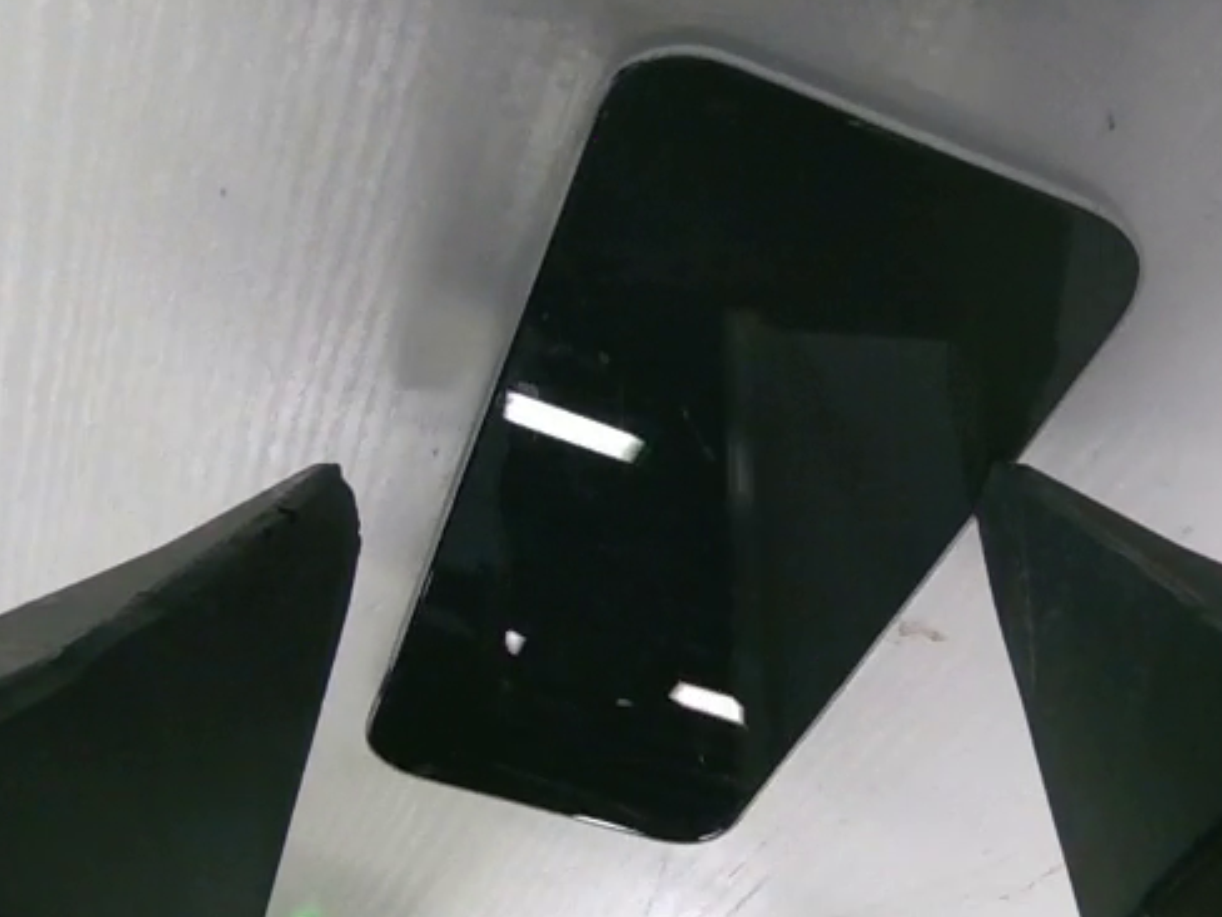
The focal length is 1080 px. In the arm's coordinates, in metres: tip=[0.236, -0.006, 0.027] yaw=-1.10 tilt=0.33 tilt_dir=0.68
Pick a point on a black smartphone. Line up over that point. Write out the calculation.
Black smartphone: pixel (822, 314)
Where the gripper would land: (678, 423)
Error right in the image ≈ 0.021 m
Error up in the image ≈ 0.019 m
Image right, in the arm's axes = (cos(yaw), sin(yaw)) = (cos(-1.10), sin(-1.10)) = (0.454, -0.891)
Image up, in the arm's axes = (-sin(yaw), cos(yaw)) = (0.891, 0.454)
Move = error right × image right + error up × image up = 0.021 × (0.454, -0.891) + 0.019 × (0.891, 0.454) = (0.026, -0.010) m
New position = tip + move = (0.236, -0.006) + (0.026, -0.010) = (0.262, -0.016) m
Length of the move = √(0.026² + (-0.010)²) = 0.028 m
Lined up already (within 0.02 m)? 0.028 ≥ 0.02, so no
